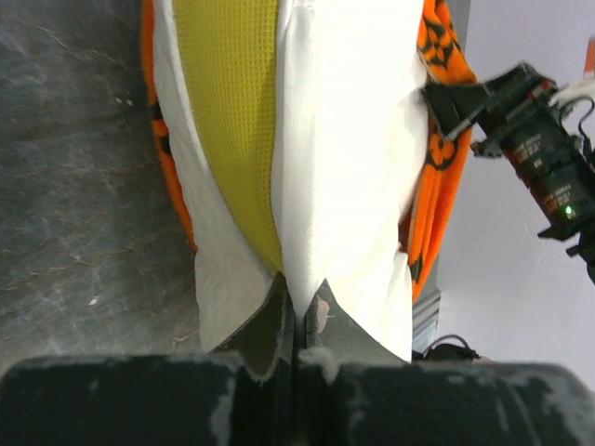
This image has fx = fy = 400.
How far away does the spot at (85, 61) sit from the point where this was shot? Use millimetres. A rough figure will do. 237
How much distance lies between the spot at (519, 400) and the spot at (33, 318), point to point? Use millimetres. A rough figure will do. 271
Length of the straight line joining the spot at (56, 69) and the spot at (489, 173)? Use millimetres. A rough figure will do. 779
From where this photo was taken, how far away is the spot at (519, 400)? Use millimetres. A rough figure will do. 31
